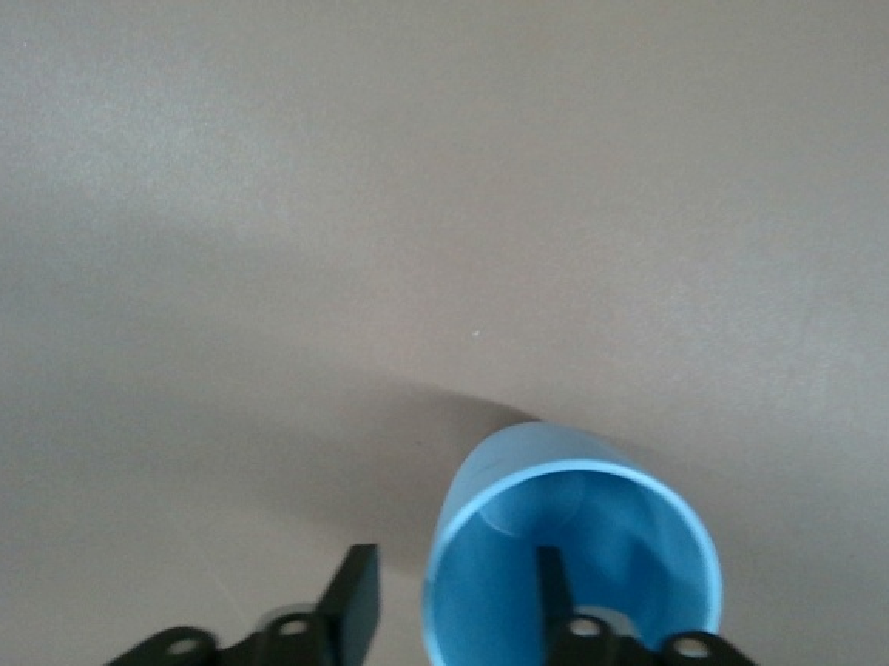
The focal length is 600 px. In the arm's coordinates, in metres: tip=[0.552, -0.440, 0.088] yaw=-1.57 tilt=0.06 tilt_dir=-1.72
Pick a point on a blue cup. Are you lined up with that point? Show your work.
Blue cup: at (477, 578)
Where the gripper would land: (453, 602)
Error right in the image ≈ 0.007 m
Error up in the image ≈ -0.010 m (measured in the arm's xy plane; from this camera angle, the point appears above the landing spot)
Image right, in the arm's axes = (cos(yaw), sin(yaw)) = (cos(-1.57), sin(-1.57)) = (0.001, -1.000)
Image up, in the arm's axes = (-sin(yaw), cos(yaw)) = (1.000, 0.001)
Move = error right · image right + error up · image up = 0.007 · (0.001, -1.000) + (-0.010) · (1.000, 0.001) = (-0.010, -0.007) m
New position = tip + move = (0.552, -0.440) + (-0.010, -0.007) = (0.542, -0.447) m
Distance to move = √((-0.010)² + (-0.007)²) = 0.012 m
Lined up (within 0.02 m)? 0.012 < 0.02, so yes
